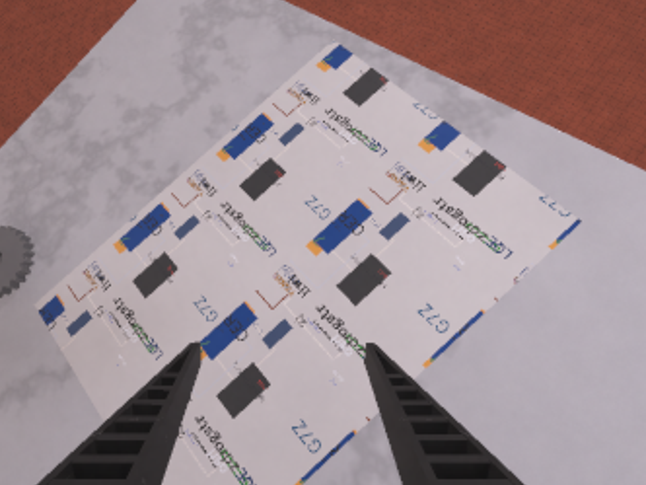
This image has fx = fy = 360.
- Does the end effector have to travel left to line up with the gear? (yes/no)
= yes
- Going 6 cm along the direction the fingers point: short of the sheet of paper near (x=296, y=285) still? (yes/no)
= yes
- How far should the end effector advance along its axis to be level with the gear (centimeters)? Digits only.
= 14.3
